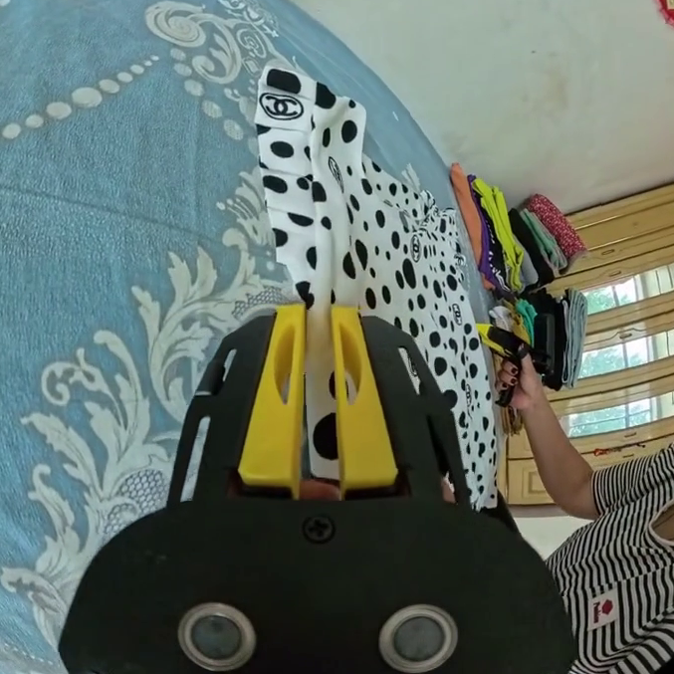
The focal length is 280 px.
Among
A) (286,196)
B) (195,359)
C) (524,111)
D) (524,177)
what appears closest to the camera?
(195,359)

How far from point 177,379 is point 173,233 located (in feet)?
0.27

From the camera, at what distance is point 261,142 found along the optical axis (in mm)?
199

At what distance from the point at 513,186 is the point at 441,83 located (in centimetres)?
81.6

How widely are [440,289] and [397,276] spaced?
155mm

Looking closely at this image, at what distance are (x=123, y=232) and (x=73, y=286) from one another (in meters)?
0.04

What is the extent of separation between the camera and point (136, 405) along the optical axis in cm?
10.9

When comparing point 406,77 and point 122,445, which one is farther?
point 406,77

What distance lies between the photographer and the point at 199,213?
148 millimetres

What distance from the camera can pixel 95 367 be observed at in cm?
9.6

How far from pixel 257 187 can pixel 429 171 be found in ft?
2.02

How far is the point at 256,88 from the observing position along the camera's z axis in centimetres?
19.8

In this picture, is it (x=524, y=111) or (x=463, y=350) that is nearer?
(x=463, y=350)

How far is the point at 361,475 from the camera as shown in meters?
0.07

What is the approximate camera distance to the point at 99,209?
0.10 metres

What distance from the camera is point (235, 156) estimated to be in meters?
0.17

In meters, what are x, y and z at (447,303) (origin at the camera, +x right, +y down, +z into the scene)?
(0.193, -0.057, 0.463)

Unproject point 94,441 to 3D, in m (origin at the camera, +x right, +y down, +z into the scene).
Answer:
(-0.106, 0.049, 0.090)

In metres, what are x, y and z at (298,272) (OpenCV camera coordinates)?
(-0.029, -0.049, 0.205)

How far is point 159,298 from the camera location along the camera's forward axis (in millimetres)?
125

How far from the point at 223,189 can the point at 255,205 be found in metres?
0.03

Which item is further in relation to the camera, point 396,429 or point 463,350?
point 463,350

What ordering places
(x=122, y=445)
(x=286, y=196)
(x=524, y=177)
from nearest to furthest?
1. (x=122, y=445)
2. (x=286, y=196)
3. (x=524, y=177)
